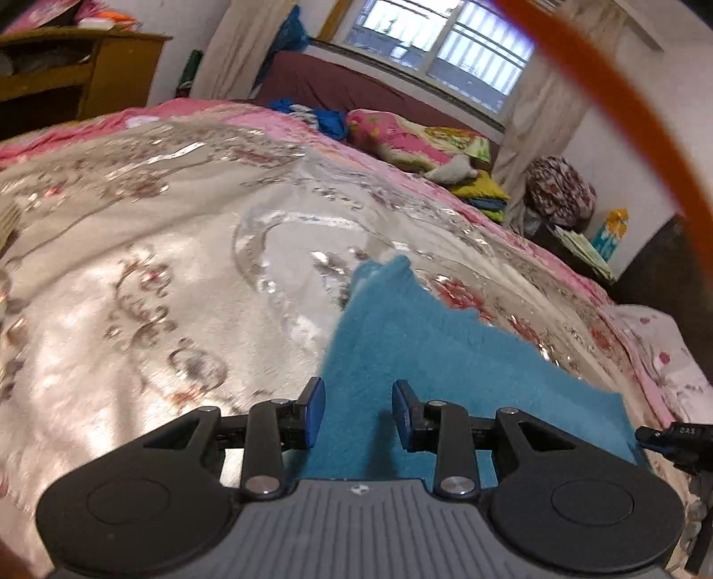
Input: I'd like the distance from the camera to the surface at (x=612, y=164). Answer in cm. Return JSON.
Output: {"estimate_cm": 159.4}
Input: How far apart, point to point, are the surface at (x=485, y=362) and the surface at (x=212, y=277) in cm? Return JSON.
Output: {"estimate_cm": 23.6}
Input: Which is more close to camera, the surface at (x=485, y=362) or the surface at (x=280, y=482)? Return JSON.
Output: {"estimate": "surface at (x=280, y=482)"}
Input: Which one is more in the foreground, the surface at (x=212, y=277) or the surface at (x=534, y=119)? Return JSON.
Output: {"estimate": "surface at (x=212, y=277)"}
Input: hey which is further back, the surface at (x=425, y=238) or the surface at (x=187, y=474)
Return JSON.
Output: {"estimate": "surface at (x=425, y=238)"}
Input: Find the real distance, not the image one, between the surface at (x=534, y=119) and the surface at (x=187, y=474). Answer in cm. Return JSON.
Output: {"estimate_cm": 234.6}
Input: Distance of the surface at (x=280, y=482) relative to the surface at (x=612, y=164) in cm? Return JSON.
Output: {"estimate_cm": 251.1}
